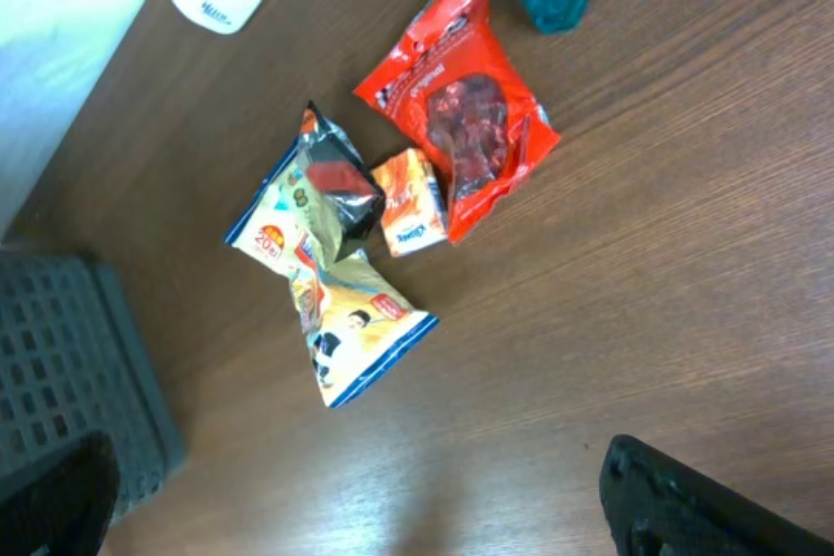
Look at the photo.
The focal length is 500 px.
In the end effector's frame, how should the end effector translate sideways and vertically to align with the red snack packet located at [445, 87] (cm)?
Right: 5.9 centimeters, up: 4.7 centimeters.
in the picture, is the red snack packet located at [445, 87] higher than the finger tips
Yes.
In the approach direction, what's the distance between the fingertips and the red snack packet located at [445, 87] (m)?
0.300 meters.
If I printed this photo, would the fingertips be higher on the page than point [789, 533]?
Yes.
